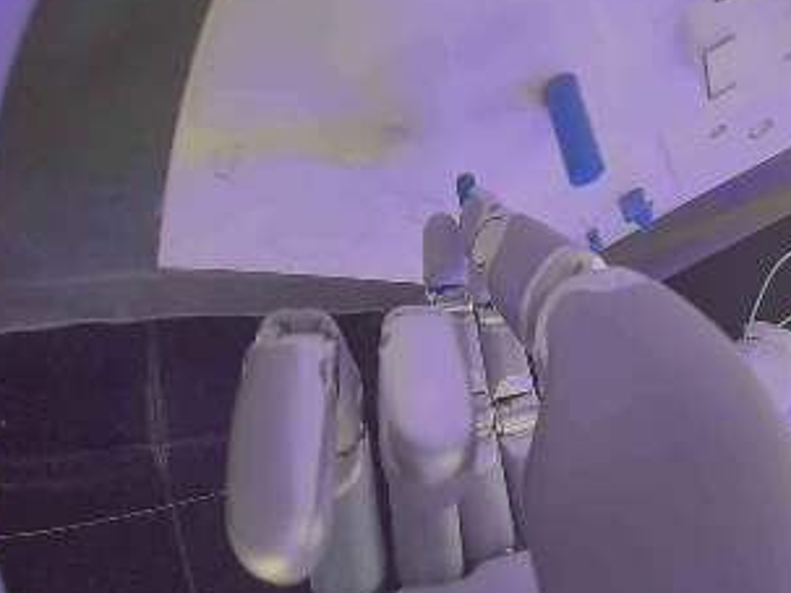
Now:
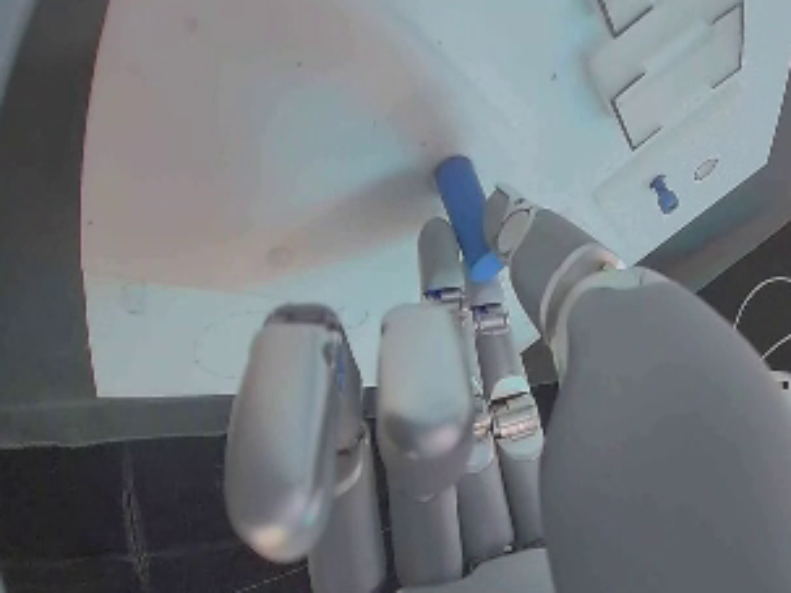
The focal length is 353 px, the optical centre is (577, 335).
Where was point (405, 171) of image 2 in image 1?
[520, 77]
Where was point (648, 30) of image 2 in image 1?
[744, 1]
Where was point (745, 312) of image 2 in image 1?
[776, 274]
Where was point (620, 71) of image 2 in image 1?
[713, 30]
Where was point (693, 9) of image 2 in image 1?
out of view
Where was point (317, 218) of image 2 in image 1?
[432, 105]
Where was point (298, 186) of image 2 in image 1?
[425, 72]
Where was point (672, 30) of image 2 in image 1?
[762, 6]
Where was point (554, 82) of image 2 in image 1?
[657, 27]
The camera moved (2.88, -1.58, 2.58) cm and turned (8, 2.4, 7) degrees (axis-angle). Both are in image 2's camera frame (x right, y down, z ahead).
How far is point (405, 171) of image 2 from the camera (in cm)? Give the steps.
In image 1: (520, 77)
Lens distortion: too large to triangulate
Estimated depth ≈ 13.3 cm
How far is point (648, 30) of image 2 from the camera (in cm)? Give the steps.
In image 1: (744, 1)
Lens distortion: too large to triangulate
Estimated depth ≈ 11.7 cm
